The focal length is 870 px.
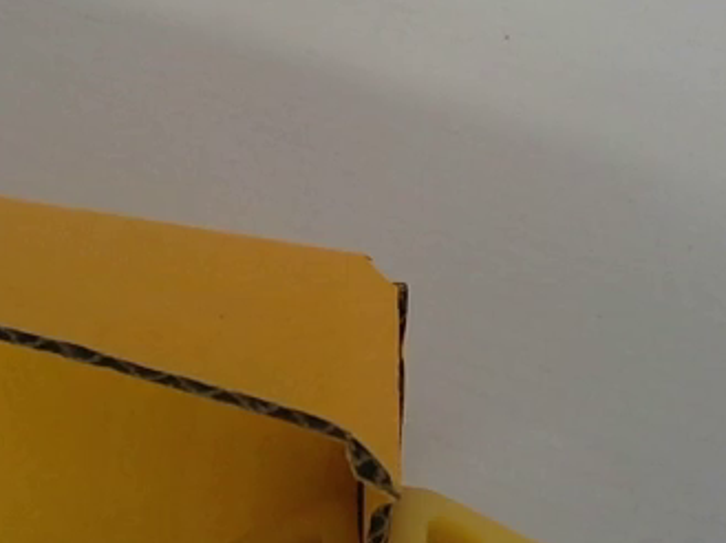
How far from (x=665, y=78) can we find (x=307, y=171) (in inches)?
3.96

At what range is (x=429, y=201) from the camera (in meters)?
0.216

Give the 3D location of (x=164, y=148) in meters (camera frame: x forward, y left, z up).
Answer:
(0.212, 0.049, 0.031)

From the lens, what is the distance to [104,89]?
21.4 centimetres

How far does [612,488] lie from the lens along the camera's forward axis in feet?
0.675

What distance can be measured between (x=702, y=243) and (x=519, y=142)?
0.054 m

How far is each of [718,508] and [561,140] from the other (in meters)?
0.097

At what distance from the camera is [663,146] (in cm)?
22.6

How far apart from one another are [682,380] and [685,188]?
0.050 metres

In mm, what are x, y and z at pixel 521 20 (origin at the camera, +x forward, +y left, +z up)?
(230, -43, 68)

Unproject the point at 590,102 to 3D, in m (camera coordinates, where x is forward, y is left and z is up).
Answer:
(0.226, -0.060, 0.045)

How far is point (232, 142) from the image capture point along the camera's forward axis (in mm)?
214

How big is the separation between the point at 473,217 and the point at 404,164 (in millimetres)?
22

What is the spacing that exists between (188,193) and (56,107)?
1.57 inches

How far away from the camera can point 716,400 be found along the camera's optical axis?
0.698 ft

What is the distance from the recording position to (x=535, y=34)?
229mm

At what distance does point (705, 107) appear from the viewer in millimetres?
229

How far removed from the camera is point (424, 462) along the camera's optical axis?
202 millimetres
